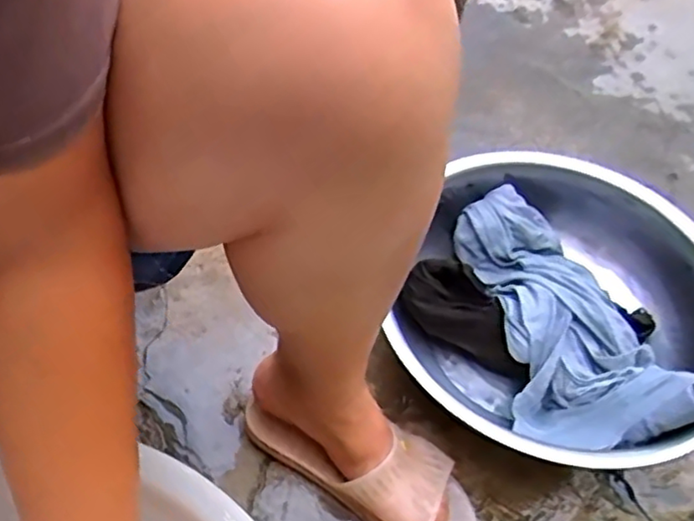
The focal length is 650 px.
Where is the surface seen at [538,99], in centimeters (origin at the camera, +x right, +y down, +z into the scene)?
(26.5, -22.7, 98.1)

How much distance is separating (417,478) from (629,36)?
799mm

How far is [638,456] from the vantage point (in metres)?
0.57

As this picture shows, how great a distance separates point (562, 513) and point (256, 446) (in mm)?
307

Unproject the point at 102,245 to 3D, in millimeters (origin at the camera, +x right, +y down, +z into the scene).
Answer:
(-112, -7, 286)

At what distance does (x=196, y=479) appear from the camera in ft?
1.36

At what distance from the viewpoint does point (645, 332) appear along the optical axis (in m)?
0.73

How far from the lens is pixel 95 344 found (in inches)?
11.69

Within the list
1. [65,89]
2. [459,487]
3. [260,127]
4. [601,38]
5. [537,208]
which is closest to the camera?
[65,89]

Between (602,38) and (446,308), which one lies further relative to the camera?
(602,38)

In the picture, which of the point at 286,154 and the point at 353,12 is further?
the point at 286,154

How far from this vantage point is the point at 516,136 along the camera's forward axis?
90.6 centimetres

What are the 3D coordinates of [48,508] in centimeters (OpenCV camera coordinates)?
(-15.1, 12.5, 30.7)

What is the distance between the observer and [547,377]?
0.67 m

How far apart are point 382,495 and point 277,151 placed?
416 mm

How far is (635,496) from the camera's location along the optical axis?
69.0 cm

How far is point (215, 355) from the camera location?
2.215 feet

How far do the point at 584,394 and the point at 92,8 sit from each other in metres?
0.57

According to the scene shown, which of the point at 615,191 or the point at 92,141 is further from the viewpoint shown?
the point at 615,191

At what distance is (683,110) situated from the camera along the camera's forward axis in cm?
98.6

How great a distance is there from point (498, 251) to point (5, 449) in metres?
0.57

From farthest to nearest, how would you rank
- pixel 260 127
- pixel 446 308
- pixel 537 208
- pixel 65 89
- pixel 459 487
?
pixel 537 208 → pixel 446 308 → pixel 459 487 → pixel 260 127 → pixel 65 89

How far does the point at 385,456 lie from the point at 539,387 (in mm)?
183
